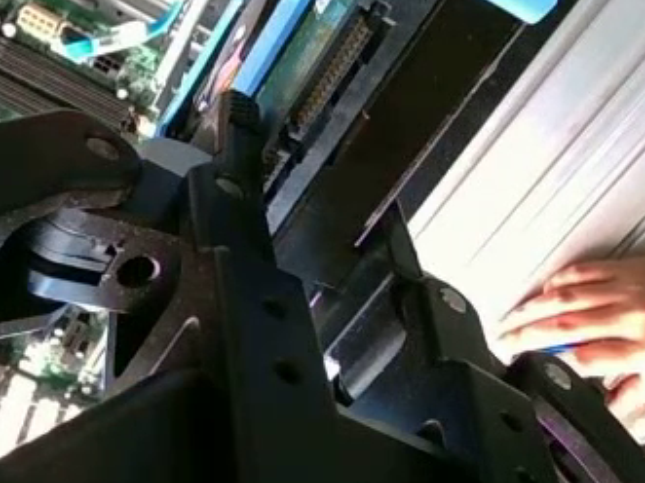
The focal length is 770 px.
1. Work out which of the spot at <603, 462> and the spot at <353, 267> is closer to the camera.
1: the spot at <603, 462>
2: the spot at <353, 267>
1
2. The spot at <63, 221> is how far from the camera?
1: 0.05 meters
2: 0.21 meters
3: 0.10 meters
3
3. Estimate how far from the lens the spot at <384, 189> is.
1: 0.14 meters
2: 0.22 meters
1
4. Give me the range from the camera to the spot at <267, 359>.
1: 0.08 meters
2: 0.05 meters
1
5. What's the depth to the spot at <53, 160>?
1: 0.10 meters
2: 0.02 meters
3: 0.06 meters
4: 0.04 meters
1
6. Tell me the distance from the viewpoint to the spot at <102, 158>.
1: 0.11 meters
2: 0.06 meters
1
